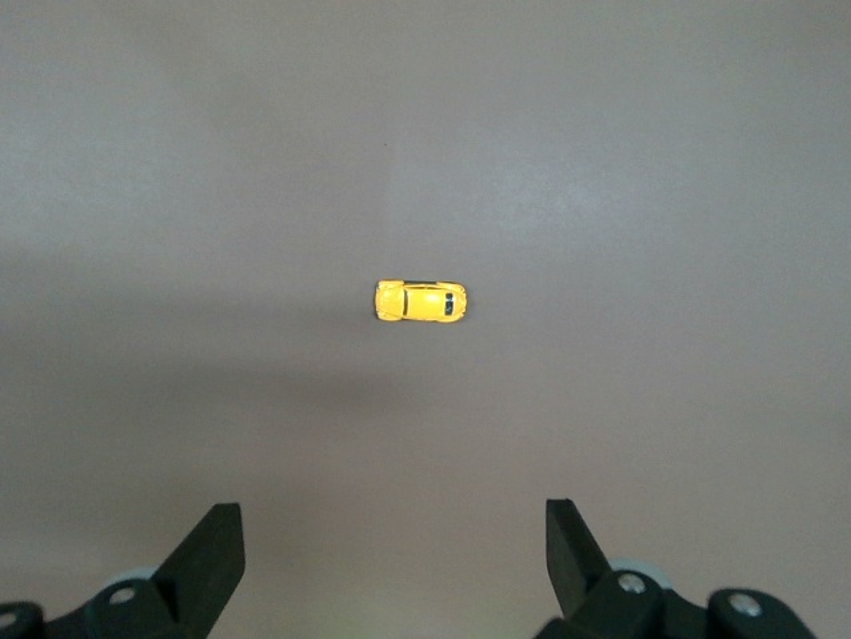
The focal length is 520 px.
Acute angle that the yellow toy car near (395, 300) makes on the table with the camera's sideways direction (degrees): 2
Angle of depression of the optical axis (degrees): 81
